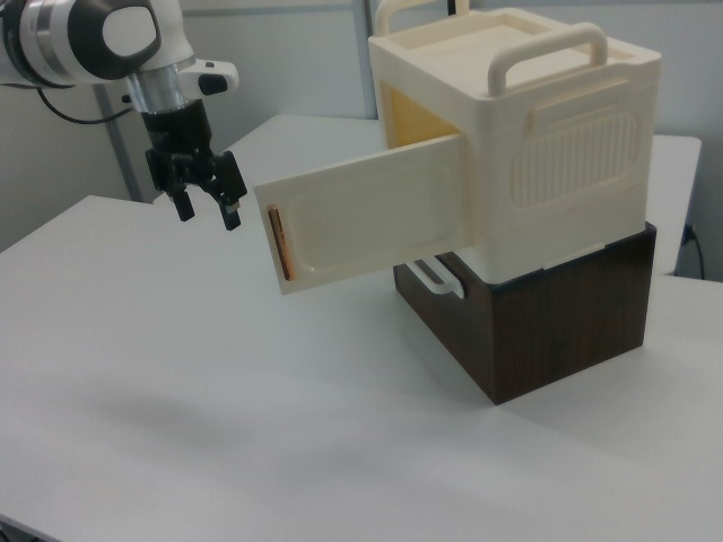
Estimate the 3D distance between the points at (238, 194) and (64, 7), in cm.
28.3
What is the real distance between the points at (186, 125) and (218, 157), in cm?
5.2
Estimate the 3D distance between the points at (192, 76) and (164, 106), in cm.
4.9
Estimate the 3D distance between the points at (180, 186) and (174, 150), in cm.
10.5
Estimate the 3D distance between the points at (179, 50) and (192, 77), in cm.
3.3
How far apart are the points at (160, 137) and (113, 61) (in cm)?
13.9
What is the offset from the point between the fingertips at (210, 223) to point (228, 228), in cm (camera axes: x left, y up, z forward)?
-3.2, -1.0, -3.6
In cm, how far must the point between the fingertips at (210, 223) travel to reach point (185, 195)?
5.5
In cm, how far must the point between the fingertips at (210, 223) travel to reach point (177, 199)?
5.6
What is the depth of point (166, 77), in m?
0.79
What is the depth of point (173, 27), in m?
0.78
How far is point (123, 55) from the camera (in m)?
0.71
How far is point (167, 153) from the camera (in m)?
0.84
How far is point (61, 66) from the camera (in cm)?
70.3
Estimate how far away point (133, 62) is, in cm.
72.6
